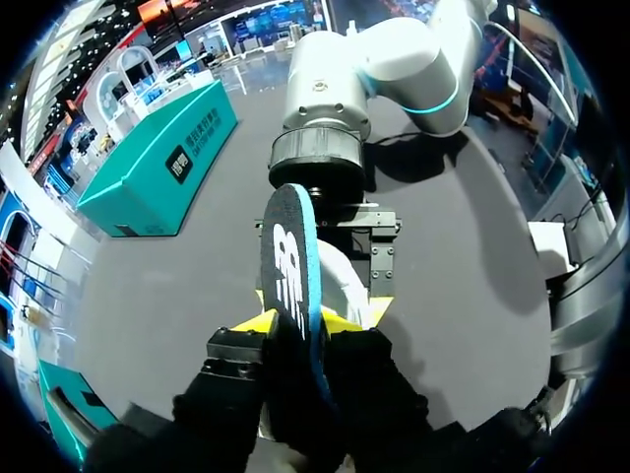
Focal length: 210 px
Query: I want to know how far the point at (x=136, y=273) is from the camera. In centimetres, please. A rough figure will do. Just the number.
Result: 29
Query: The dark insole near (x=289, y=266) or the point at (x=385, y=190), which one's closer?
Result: dark insole near (x=289, y=266)
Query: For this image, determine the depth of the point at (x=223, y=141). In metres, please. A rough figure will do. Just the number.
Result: 0.43
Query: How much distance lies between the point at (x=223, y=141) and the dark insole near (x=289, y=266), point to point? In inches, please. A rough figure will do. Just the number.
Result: 18
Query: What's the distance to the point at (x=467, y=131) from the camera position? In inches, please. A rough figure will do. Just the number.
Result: 13
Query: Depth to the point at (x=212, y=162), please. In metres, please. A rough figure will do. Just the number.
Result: 0.40
